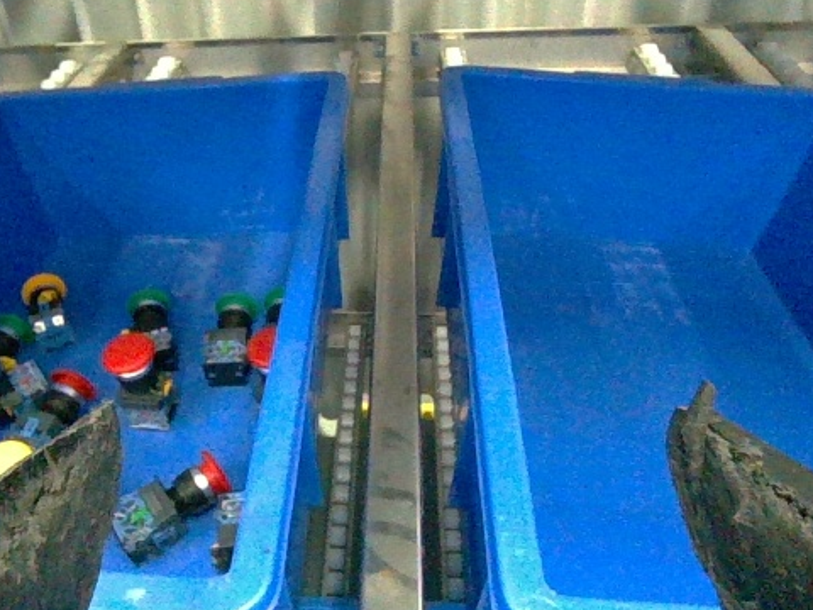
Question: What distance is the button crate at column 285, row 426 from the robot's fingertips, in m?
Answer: 0.216 metres

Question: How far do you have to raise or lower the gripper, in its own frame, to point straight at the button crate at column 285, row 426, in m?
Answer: 0.143 metres down

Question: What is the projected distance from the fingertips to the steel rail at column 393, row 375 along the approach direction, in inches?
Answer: 13.2 inches

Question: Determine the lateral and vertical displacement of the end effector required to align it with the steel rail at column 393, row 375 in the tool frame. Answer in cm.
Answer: 3.6 centimetres to the right / 25.2 centimetres down

